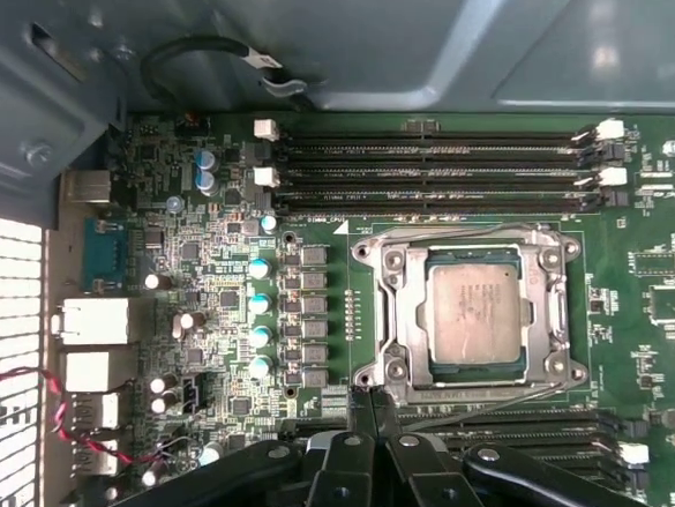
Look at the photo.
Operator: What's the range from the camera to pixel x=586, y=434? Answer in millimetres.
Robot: ~196 mm
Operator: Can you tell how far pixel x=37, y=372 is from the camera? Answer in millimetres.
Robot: ~155 mm
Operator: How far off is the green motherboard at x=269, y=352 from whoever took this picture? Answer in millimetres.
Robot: ~200 mm
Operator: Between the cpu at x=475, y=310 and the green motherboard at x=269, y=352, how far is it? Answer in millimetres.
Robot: ~92 mm
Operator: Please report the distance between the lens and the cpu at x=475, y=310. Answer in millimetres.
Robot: ~196 mm
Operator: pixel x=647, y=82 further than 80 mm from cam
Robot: yes
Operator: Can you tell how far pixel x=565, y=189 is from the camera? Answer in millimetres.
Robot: ~207 mm
